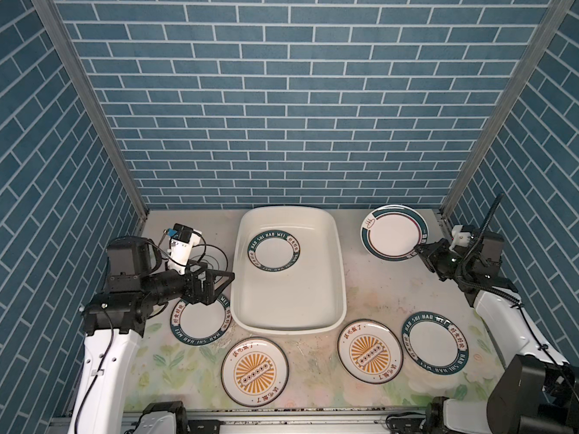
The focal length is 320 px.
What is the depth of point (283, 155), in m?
1.074
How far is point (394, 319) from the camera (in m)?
0.950
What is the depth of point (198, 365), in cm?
86.7
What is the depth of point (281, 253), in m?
1.104
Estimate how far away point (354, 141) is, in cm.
104.1
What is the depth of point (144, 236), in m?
1.160
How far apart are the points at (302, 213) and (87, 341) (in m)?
0.781
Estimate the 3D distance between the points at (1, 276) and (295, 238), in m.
0.783
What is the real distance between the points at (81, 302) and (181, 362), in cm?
33.0
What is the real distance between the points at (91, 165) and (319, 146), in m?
0.706
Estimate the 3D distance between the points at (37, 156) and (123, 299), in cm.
49.9
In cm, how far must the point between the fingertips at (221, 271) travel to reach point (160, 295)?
15.2
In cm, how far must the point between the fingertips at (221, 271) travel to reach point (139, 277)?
20.0
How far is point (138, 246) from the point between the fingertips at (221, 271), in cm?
20.3
